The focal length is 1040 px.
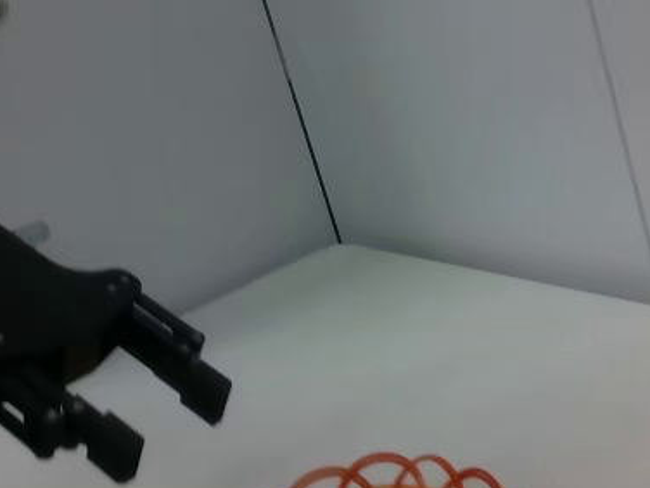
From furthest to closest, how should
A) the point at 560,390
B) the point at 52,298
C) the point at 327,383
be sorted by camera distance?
the point at 327,383, the point at 560,390, the point at 52,298

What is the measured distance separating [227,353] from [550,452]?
325 millimetres

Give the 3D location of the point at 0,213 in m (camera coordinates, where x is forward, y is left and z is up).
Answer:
(0.873, 0.275, 0.025)

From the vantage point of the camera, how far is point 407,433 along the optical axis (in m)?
0.621

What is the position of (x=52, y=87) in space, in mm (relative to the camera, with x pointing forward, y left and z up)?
(884, 235, 135)

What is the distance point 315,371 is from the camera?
0.741 meters

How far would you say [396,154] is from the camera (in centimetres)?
90.6

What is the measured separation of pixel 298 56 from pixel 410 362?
1.241ft

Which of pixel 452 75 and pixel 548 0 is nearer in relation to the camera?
pixel 548 0

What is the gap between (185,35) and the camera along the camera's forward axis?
0.944m

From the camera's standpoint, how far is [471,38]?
765 mm

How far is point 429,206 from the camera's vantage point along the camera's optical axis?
89.8cm

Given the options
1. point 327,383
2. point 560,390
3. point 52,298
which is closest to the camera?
point 52,298

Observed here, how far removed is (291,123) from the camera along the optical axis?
101.1 centimetres

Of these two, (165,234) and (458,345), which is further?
(165,234)

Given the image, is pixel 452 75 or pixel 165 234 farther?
pixel 165 234

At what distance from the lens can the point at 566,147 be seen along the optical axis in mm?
731

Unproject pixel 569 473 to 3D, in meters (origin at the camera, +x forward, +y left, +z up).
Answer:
(0.538, -0.120, -0.113)

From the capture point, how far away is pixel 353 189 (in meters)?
0.992

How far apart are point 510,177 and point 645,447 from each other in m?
0.293

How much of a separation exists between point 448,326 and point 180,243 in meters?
0.313

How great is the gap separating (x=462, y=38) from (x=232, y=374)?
0.984 ft

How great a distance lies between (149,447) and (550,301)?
0.954 feet
